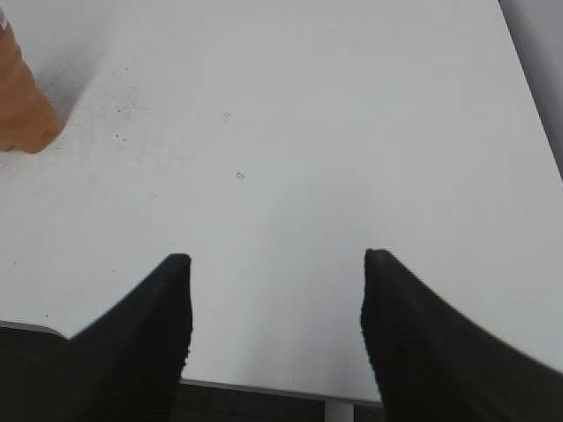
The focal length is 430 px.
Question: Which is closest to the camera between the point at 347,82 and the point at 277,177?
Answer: the point at 277,177

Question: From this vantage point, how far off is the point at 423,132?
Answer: roughly 459 millimetres

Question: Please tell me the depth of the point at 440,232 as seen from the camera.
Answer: roughly 390 millimetres

